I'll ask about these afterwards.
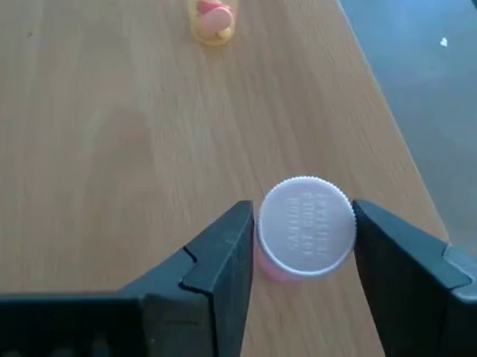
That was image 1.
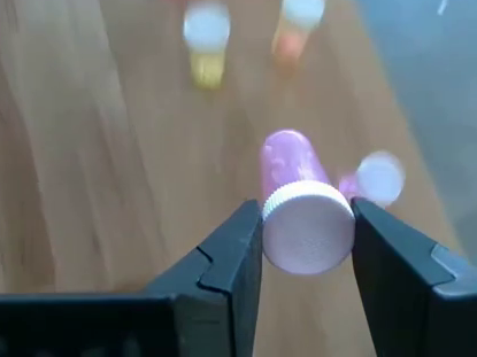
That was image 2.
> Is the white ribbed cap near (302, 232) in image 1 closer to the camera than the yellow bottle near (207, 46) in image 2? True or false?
true
